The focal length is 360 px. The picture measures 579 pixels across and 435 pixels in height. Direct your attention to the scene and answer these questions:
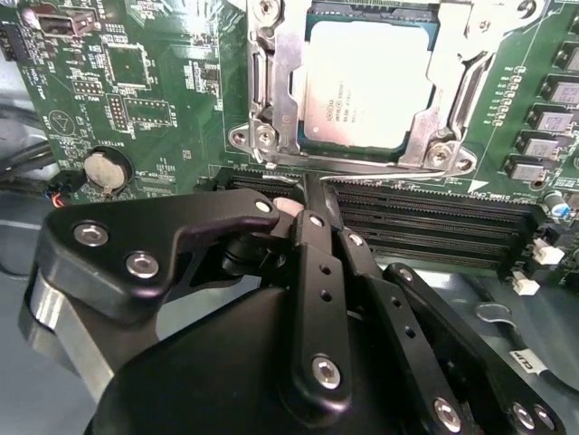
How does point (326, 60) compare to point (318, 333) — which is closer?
point (318, 333)

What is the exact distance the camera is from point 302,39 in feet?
0.401

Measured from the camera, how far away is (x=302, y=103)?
13.6cm

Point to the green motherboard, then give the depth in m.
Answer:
(163, 101), 0.152 m

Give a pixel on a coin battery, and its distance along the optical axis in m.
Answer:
(108, 169), 0.171 m

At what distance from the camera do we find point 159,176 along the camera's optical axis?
0.579 feet

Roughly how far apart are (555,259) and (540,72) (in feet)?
0.254

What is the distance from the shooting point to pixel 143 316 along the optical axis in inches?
2.67

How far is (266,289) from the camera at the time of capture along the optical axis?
89mm

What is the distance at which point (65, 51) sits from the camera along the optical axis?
14.5 centimetres

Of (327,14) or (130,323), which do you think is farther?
(327,14)

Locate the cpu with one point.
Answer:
(365, 82)

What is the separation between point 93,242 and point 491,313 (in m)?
0.174

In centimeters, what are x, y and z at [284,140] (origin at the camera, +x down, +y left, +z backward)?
(-3.1, 0.1, -14.7)

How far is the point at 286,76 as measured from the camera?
5.16 inches

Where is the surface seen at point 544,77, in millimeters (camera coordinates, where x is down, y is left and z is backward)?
(-48, -90, -124)

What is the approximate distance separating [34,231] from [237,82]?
0.489 ft

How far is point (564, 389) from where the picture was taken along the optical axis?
14.3cm

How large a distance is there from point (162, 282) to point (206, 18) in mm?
104

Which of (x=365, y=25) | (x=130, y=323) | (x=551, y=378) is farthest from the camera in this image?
(x=551, y=378)
